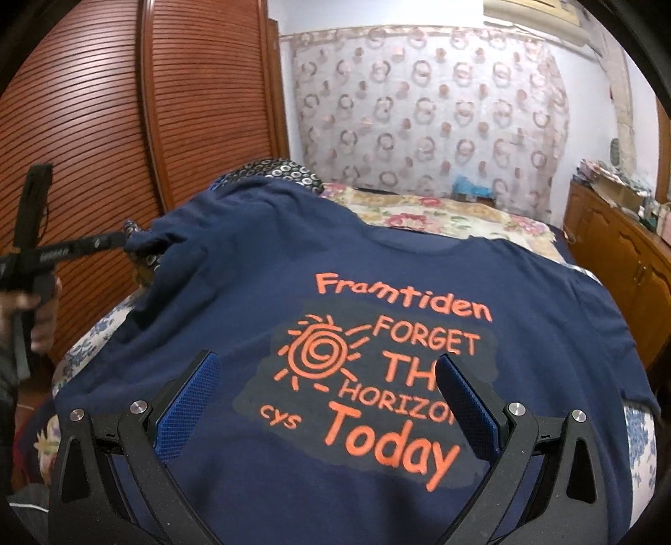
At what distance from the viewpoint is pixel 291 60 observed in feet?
5.269

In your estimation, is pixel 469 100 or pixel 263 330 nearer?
pixel 263 330

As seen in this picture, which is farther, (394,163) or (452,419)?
(394,163)

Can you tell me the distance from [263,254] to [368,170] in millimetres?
1902

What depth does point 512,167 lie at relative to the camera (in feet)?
4.623

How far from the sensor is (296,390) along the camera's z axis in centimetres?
17.2

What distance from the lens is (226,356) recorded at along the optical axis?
0.653 ft

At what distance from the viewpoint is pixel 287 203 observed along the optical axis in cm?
34.7

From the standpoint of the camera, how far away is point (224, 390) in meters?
0.173

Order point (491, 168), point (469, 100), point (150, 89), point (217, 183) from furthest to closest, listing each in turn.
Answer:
point (491, 168) → point (469, 100) → point (150, 89) → point (217, 183)

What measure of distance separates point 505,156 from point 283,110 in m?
1.785

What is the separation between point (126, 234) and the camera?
21.1 cm

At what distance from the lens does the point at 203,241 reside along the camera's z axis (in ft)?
0.849

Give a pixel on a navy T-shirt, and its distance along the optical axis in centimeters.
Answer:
(378,268), 29.2 centimeters

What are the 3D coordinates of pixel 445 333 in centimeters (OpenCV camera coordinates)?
(10.1, 4.7, 20.3)

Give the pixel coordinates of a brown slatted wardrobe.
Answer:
[105, 126]

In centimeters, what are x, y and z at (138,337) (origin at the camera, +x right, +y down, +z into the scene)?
(-19.9, 6.3, 21.4)

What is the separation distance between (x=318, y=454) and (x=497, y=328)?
0.183 metres

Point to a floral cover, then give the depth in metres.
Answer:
[461,218], 1.092 metres

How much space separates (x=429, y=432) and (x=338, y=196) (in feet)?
4.321
